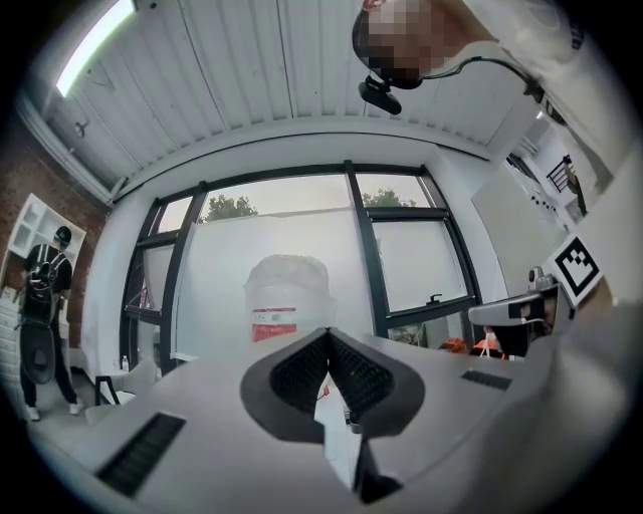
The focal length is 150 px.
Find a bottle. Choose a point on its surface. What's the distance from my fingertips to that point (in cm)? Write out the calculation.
Where the fingertips would meet: pixel (335, 326), depth ≈ 11.0 cm
Bottle: pixel (289, 297), depth ≈ 39.6 cm
Ahead = object depth - fingertip depth = 39.6 - 11.0 = 28.6 cm
Right of the fingertips ≈ -10.2 cm
Down from the fingertips ≈ 5.8 cm
Total distance = √(ahead² + right² + down²) = √(28.6² + (-10.2)² + 5.8²) = 30.9 cm
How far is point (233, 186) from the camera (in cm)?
144.9
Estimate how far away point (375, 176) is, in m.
1.464
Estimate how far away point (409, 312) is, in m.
0.908
